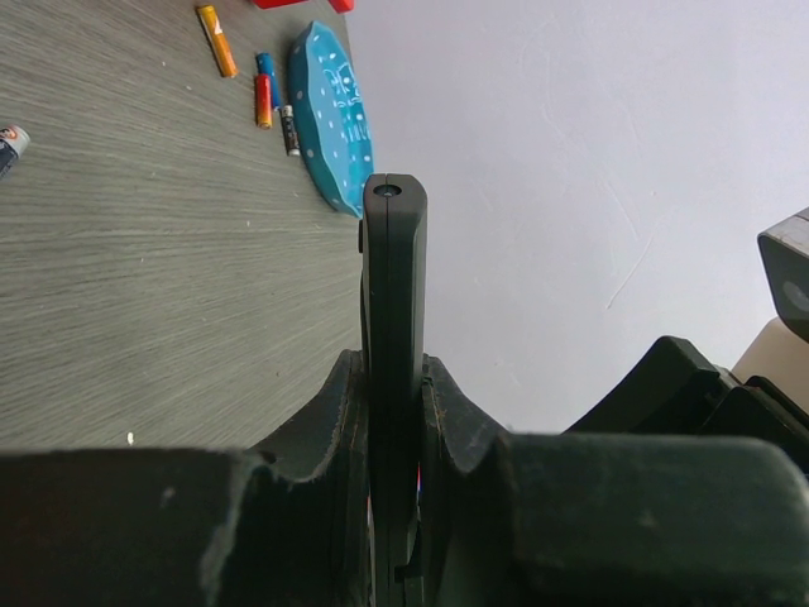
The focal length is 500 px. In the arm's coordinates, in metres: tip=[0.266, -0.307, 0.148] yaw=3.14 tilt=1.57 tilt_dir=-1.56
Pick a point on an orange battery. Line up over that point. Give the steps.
Orange battery: at (262, 81)
Where the gripper would land: (36, 423)
Gap right in the picture ≈ 0.024 m
Gap up in the picture ≈ 0.296 m
Picture right, in the arm's axes = (cos(yaw), sin(yaw)) = (cos(3.14), sin(3.14)) = (-1.000, 0.002)
Picture up, in the arm's axes = (-sin(yaw), cos(yaw)) = (-0.002, -1.000)
Move = gap right * picture right + gap up * picture up = 0.024 * (-1.000, 0.002) + 0.296 * (-0.002, -1.000) = (-0.025, -0.296) m
New position = tip + move = (0.266, -0.307) + (-0.025, -0.296) = (0.241, -0.603) m
Length of the move = sqrt((-0.025)^2 + (-0.296)^2) = 0.297 m
Lined up to begin with (within 0.02 m)? 0.297 >= 0.02, so no
